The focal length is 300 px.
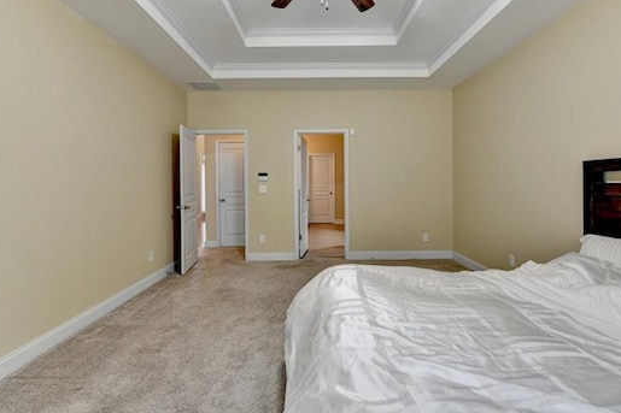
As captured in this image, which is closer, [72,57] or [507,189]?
[72,57]

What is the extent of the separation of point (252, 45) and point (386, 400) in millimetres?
3584

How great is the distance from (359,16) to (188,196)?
317cm

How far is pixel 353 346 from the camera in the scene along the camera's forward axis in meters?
1.11

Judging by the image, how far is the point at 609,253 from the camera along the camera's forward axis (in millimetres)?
1691

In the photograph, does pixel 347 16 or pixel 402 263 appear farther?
pixel 402 263

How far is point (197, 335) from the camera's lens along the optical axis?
2.48 meters

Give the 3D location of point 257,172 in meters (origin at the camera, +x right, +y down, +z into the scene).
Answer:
(-0.80, -0.54, 4.63)

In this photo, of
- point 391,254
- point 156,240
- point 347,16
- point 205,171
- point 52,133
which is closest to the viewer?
point 52,133

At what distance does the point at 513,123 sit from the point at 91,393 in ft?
13.3

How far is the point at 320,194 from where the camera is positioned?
8.87 m

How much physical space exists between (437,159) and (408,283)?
3171 millimetres

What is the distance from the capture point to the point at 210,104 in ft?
14.9

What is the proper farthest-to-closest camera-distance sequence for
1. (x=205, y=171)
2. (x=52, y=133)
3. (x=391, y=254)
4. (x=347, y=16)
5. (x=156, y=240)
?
1. (x=205, y=171)
2. (x=391, y=254)
3. (x=156, y=240)
4. (x=347, y=16)
5. (x=52, y=133)

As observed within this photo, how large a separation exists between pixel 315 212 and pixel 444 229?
4.79 meters

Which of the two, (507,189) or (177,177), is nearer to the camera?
(507,189)

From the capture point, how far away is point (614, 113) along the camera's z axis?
1.89 metres

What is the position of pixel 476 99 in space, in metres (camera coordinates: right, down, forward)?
(2.15, -1.39, 3.62)

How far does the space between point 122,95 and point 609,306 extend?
4.04 m

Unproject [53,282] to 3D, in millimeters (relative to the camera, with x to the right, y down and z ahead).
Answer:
(-1919, 557, 2411)

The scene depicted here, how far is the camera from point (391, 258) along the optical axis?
4.54 meters

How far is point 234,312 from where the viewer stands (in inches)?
114

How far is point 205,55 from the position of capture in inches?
142
